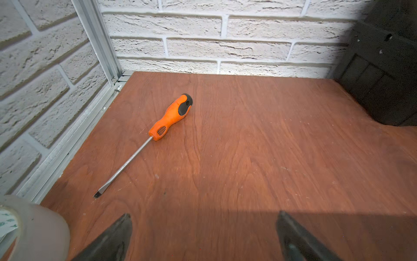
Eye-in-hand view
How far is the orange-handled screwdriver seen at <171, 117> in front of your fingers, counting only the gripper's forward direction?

17.1 centimetres.

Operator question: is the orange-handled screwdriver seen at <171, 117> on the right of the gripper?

nope

